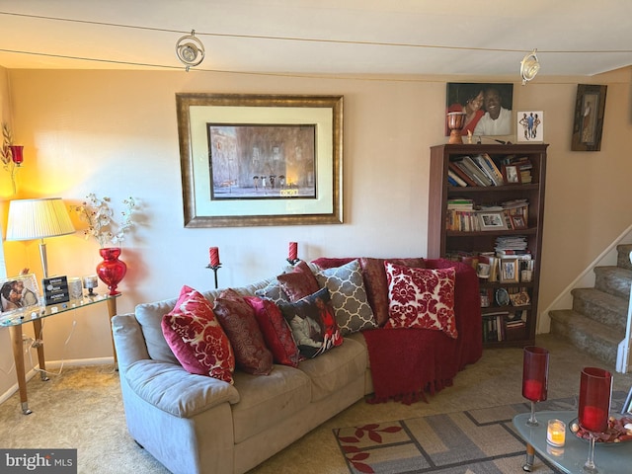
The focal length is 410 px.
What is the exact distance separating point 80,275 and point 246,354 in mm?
1911

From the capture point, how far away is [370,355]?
107 inches

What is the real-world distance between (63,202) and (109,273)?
64cm

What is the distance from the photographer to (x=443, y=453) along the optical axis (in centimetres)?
221

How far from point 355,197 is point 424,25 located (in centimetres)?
151

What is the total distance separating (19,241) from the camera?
3057 millimetres

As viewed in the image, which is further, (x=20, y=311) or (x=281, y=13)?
(x=20, y=311)

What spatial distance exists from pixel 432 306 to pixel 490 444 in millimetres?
923

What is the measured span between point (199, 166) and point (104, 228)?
0.90 metres

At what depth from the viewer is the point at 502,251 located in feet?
11.8

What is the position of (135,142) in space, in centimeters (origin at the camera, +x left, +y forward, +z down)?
(141, 323, -74)

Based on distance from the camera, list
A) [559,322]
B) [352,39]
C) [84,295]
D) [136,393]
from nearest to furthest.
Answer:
1. [136,393]
2. [352,39]
3. [84,295]
4. [559,322]

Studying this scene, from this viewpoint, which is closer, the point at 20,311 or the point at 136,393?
the point at 136,393

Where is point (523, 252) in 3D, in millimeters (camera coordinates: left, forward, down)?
(-1819, 3613, 134)

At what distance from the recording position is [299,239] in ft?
11.6

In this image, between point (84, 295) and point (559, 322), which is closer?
point (84, 295)

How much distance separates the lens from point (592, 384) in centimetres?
168

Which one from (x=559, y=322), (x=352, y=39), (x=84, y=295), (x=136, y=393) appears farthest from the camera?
(x=559, y=322)

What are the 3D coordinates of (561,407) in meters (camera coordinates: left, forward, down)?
(-1.58, 2.66, 1.10)

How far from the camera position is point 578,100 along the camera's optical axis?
3.65 meters

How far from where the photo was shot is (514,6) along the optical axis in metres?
2.11

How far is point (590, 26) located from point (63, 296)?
150 inches

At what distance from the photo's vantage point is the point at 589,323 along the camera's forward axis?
3.64 m
